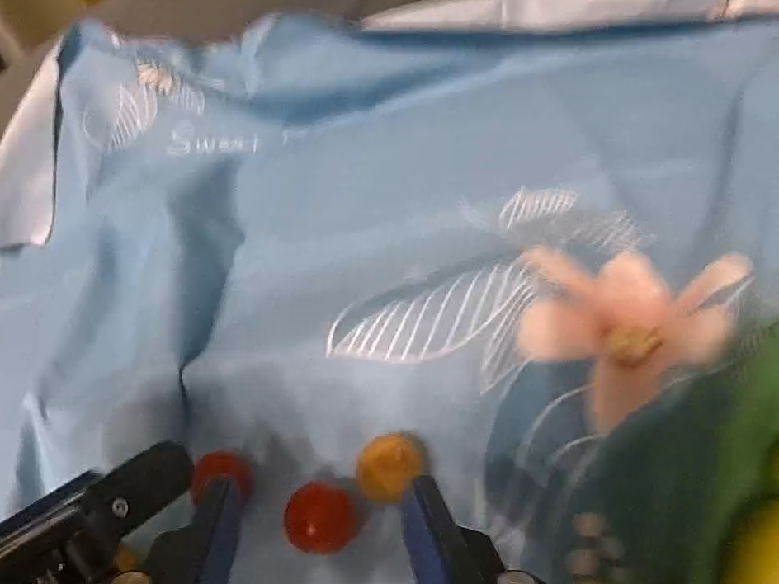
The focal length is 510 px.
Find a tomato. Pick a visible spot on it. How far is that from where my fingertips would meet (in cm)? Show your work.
Where the fingertips would meet: pixel (324, 497), depth ≈ 12.9 cm
Tomato: pixel (319, 512), depth ≈ 18.0 cm
Ahead = object depth − fingertip depth = 18.0 − 12.9 = 5.1 cm
Right of the fingertips ≈ -0.1 cm
Down from the fingertips ≈ 2.0 cm
Straight-line distance = √(ahead² + right² + down²) = √(5.1² + (-0.1)² + 2.0²) = 5.5 cm
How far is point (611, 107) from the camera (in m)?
0.276
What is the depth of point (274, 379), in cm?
22.2
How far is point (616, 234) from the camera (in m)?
0.212
